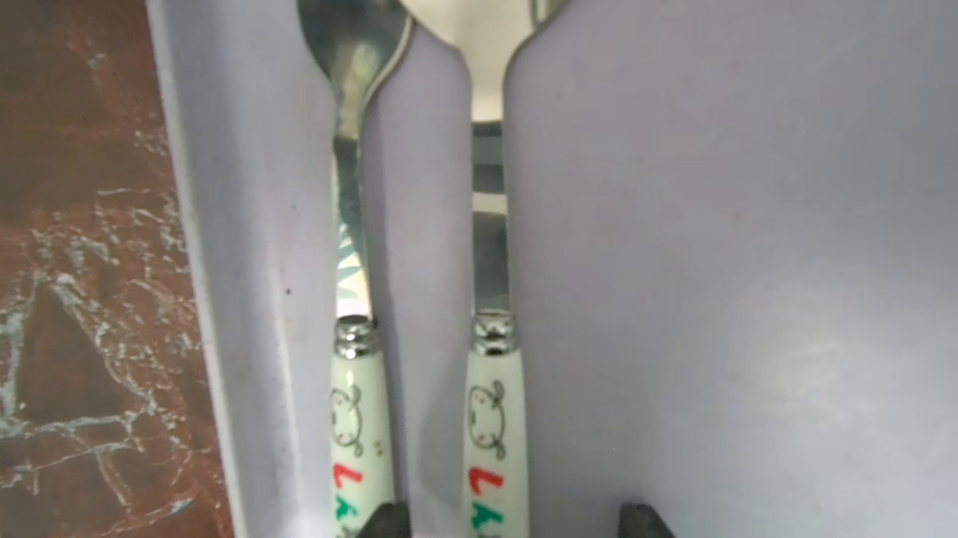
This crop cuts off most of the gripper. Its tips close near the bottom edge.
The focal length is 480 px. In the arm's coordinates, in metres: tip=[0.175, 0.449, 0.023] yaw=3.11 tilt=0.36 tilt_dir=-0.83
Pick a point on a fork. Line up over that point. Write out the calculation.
Fork: at (358, 25)
Where the gripper would land: (514, 530)
Offset right in the image ≈ -0.029 m
Offset up in the image ≈ 0.088 m
Image right, in the arm's axes = (cos(yaw), sin(yaw)) = (cos(3.11), sin(3.11)) = (-1.000, 0.032)
Image up, in the arm's axes = (-sin(yaw), cos(yaw)) = (-0.032, -1.000)
Move = offset right · image right + offset up · image up = -0.029 · (-1.000, 0.032) + 0.088 · (-0.032, -1.000) = (0.026, -0.089) m
Goal = tip + move = (0.175, 0.449) + (0.026, -0.089) = (0.201, 0.360) m
Length of the move = √(0.026² + (-0.089)²) = 0.093 m
Already lined up (within 0.02 m)? 0.093 ≥ 0.02, so no
